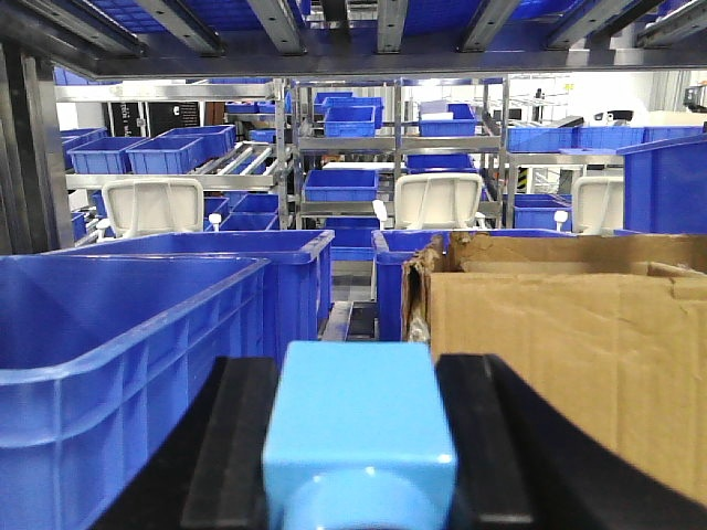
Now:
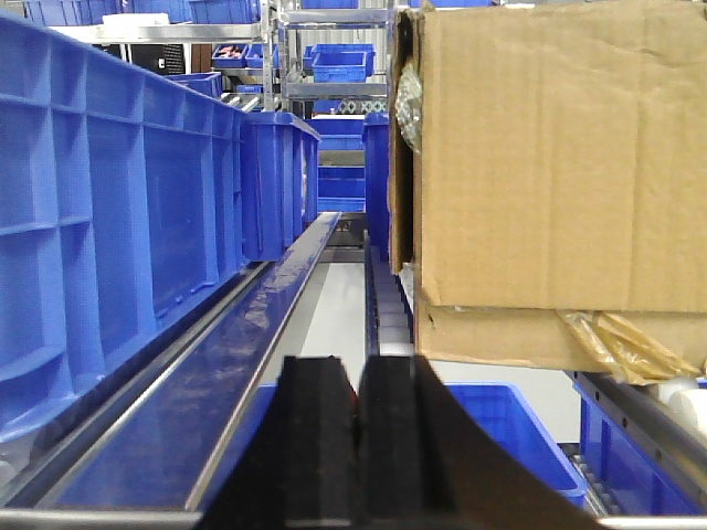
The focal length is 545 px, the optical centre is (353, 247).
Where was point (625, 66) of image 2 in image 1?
[605, 331]
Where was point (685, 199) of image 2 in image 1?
[660, 445]
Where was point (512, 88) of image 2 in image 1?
[507, 343]
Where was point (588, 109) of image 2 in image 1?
[573, 365]
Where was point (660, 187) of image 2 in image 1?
[638, 433]
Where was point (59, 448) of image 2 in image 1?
out of view
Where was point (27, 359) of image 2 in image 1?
out of view
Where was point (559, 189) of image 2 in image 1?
hidden
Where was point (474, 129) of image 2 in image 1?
hidden
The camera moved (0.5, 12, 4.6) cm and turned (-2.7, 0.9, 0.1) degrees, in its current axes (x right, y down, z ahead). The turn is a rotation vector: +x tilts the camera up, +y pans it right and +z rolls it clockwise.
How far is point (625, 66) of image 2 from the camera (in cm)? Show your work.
In image 1: (605, 331)
Lens distortion: small
Corrected for the turn = (605, 331) rotated by (2.7, -0.9, -0.1) degrees = (593, 304)
Shift in y = 304 − 66 = 238 px
Pixels from centre = 304 − 247 = 57 px
Depth = (focal length × move down − pixels from centre × move ahead) / shift = (545 × 12 − 57 × 4.6) / 238 = (6540 − 262.2) / 238 = 6277.8 / 238 = 26.4 cm
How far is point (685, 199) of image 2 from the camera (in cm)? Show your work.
In image 1: (660, 445)
Lens distortion: small
Corrected for the turn = (660, 445) rotated by (2.7, -0.9, -0.1) degrees = (644, 414)
Shift in y = 414 − 199 = 215 px
Pixels from centre = 414 − 247 = 167 px
Depth = (focal length × move down − pixels from centre × move ahead) / shift = (545 × 12 − 167 × 4.6) / 215 = (6540 − 768.2) / 215 = 5771.8 / 215 = 26.8 cm
